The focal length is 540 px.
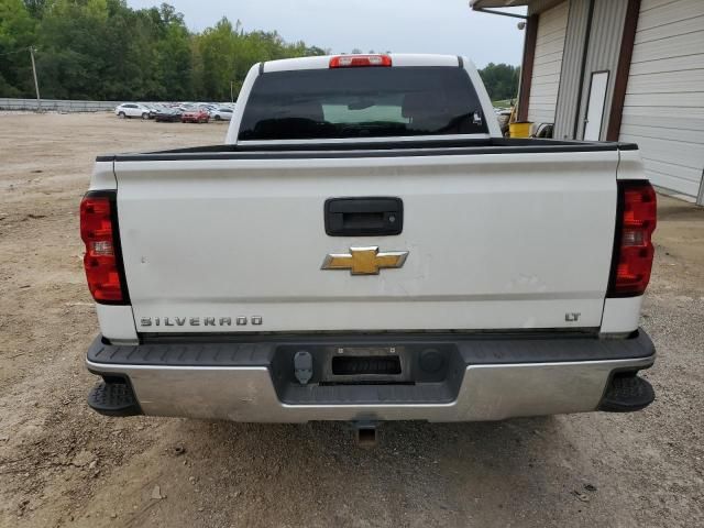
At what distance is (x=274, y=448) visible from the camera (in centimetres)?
298

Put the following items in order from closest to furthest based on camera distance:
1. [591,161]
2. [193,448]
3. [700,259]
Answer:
1. [591,161]
2. [193,448]
3. [700,259]

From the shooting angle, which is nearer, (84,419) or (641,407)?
(641,407)

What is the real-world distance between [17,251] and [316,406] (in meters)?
6.41

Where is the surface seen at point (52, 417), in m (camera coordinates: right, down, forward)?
(-1.83, 0.93, 3.26)

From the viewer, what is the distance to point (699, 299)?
5.23 m

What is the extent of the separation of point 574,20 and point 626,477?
14867 mm

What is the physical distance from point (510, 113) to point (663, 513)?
72.0 ft

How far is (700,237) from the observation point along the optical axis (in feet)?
24.4

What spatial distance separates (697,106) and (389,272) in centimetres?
967

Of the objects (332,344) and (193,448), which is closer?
(332,344)

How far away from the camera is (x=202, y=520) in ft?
8.05

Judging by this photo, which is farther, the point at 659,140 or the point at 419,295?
the point at 659,140

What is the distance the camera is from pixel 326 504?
8.40 ft

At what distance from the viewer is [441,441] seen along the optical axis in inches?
120

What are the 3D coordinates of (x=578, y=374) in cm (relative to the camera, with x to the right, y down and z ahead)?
(90, 44, 214)

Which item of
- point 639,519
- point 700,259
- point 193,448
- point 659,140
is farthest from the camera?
point 659,140

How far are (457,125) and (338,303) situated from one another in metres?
2.21

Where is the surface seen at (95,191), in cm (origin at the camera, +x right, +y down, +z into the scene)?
(-101, -28, 211)

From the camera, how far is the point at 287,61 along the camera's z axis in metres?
4.04

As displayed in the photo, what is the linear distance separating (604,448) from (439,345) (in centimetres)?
144

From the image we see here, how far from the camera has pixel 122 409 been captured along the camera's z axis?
2287 mm

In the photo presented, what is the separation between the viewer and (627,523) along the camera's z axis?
7.93ft
